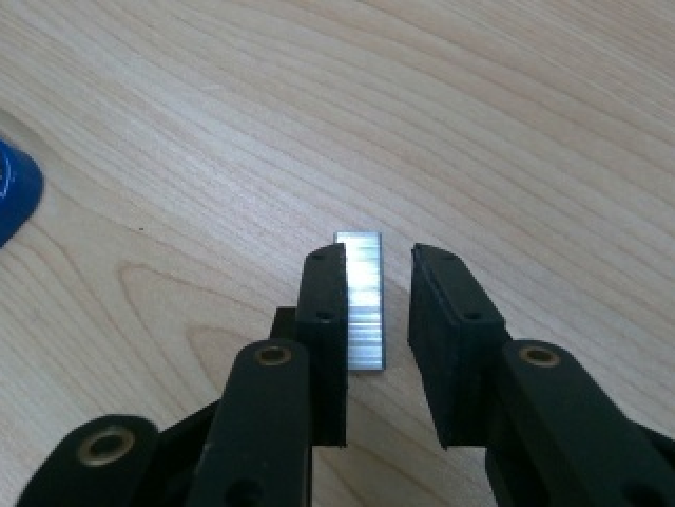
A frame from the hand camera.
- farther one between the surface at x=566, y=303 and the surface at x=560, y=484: The surface at x=566, y=303
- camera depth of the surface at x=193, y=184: 5.4 inches
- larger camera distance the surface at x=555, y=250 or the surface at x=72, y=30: The surface at x=72, y=30
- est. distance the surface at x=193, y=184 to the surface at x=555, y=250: 4.2 inches
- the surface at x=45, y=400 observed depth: 4.7 inches
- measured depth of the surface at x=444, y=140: 5.4 inches
